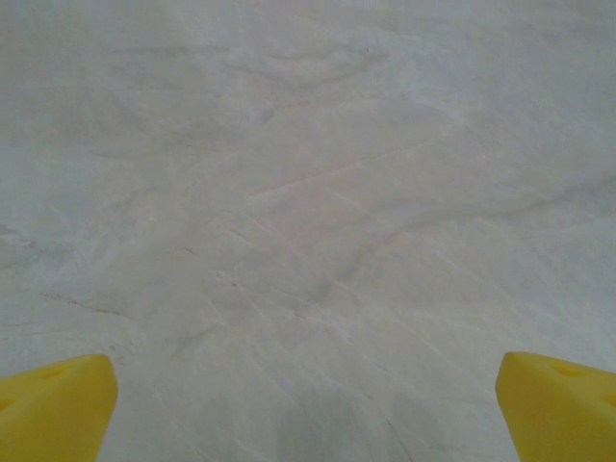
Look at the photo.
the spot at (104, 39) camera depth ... 0.245 metres
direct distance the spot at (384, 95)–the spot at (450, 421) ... 0.168 metres
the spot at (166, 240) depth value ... 0.179 metres
